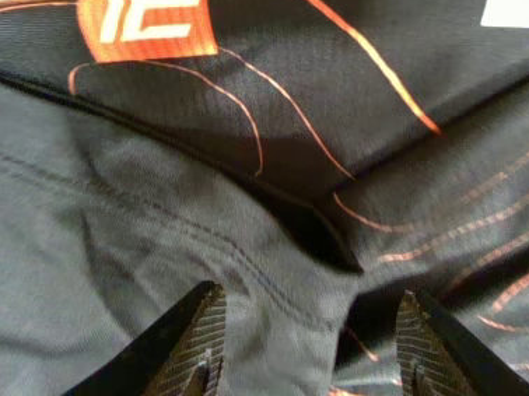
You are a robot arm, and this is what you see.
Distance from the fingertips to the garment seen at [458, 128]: 5 cm.
